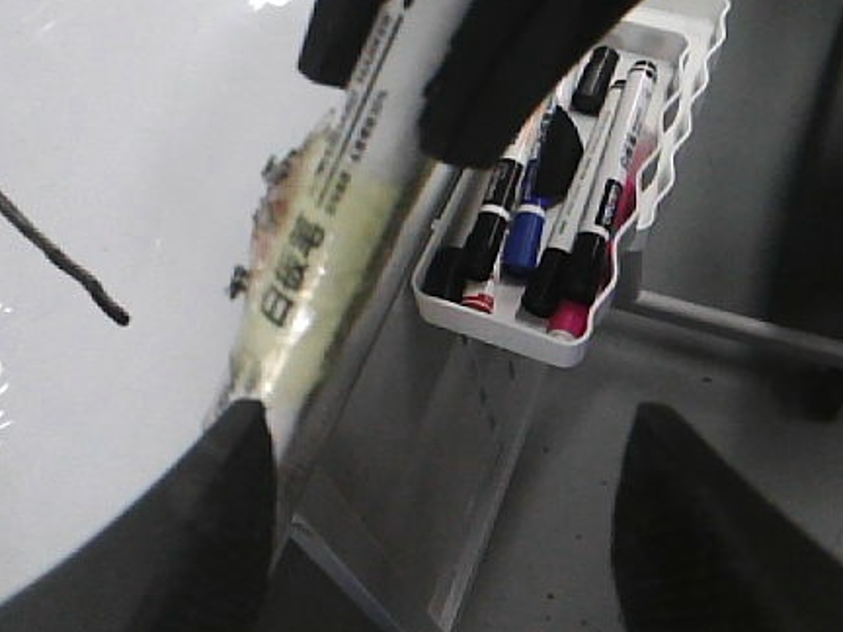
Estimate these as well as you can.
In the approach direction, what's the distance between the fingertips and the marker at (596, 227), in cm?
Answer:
Approximately 31.8 cm
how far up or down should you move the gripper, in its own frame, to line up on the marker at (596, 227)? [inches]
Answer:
3.9 in down
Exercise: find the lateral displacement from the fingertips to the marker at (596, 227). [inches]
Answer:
2.9 in to the right
